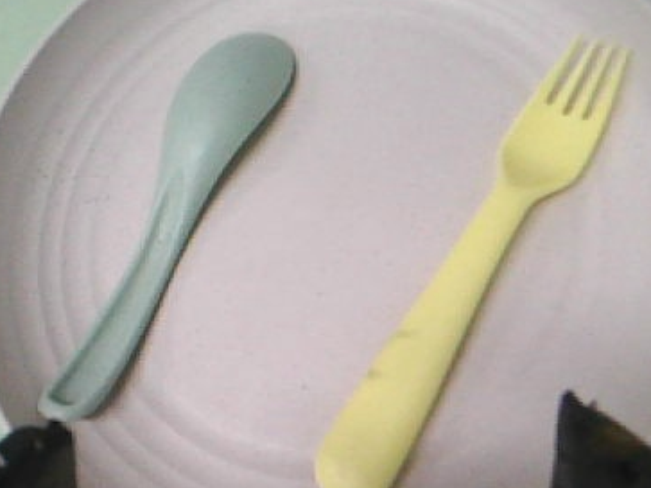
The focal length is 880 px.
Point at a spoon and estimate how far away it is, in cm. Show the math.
Pixel: (180, 201)
Endpoints: (45, 417), (266, 35)
Size in pixels = sqrt((266 - 45)^2 + (417 - 35)^2) = 441 px
Physical size ≈ 14.6 cm
Distance = focal length * physical size / size in pixels = 880 * 14.6 / 441 = 29.1 cm
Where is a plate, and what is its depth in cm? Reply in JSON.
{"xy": [350, 217], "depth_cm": 28.1}
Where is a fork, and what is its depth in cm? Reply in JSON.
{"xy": [476, 273], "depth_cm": 25.9}
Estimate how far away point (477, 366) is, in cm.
25.6
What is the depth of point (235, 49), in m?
0.302
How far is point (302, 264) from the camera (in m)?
0.278
